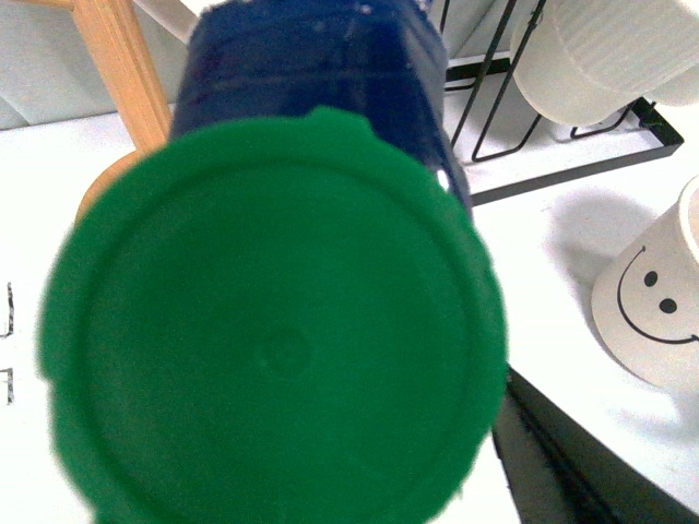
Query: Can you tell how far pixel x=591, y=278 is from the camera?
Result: That's 27.4 cm.
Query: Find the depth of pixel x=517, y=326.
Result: Approximately 25.3 cm.
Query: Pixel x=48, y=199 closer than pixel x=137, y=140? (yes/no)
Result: no
